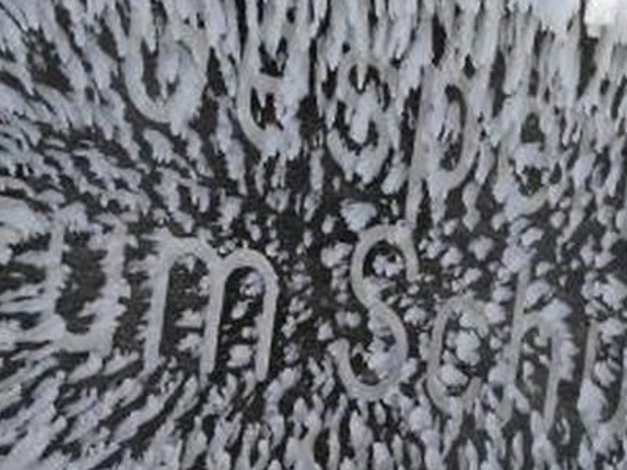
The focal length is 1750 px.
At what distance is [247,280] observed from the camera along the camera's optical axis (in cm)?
152

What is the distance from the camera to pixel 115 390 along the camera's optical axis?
143 cm

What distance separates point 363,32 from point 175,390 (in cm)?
36

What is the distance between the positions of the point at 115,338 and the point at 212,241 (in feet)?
0.39

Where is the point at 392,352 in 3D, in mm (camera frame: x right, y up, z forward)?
(72, -108, 1609)

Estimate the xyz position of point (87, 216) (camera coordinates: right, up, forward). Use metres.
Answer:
(-0.18, 0.01, 1.42)

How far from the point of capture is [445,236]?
1.66 metres

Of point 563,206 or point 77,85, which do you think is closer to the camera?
point 77,85

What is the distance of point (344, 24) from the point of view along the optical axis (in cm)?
157

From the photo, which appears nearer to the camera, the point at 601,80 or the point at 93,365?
the point at 93,365

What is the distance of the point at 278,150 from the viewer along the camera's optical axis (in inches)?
60.2

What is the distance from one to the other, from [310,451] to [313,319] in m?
0.12

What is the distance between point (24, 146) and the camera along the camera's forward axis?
54.5 inches

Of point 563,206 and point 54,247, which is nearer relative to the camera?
point 54,247

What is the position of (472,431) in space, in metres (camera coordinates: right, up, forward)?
(0.15, -0.19, 1.67)

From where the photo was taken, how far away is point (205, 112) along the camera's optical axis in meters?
1.48

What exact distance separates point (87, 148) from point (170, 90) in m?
0.09

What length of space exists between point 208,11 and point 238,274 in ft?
0.73

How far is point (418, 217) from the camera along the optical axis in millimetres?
1636

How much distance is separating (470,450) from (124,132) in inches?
18.5

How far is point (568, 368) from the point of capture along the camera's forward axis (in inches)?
69.8
